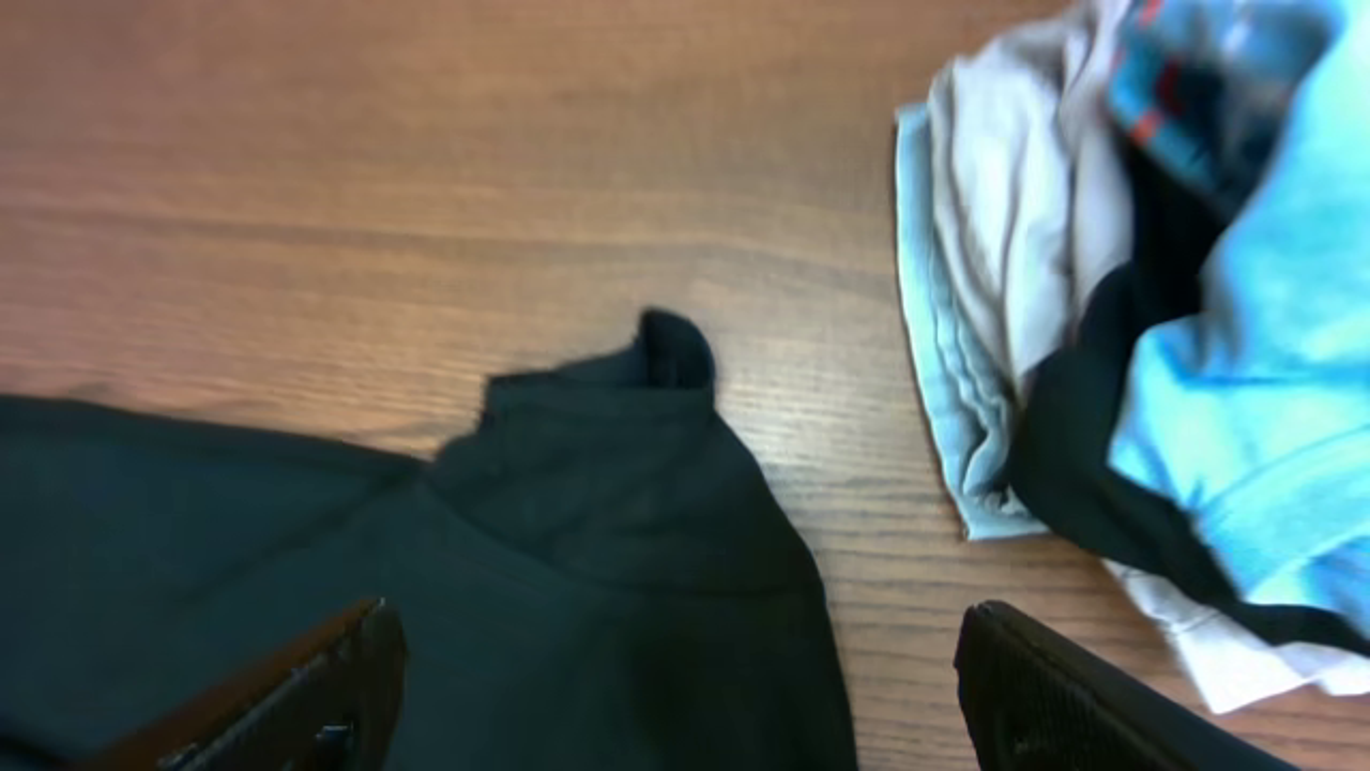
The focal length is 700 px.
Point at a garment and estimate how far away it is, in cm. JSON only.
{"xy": [1030, 185], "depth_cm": 24.2}
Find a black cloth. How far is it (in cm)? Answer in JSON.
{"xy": [583, 555], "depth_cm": 30.6}
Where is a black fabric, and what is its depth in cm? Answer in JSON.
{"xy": [1109, 515], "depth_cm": 20.8}
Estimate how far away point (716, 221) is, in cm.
33.5
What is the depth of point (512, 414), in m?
0.308
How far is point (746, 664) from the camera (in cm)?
29.0
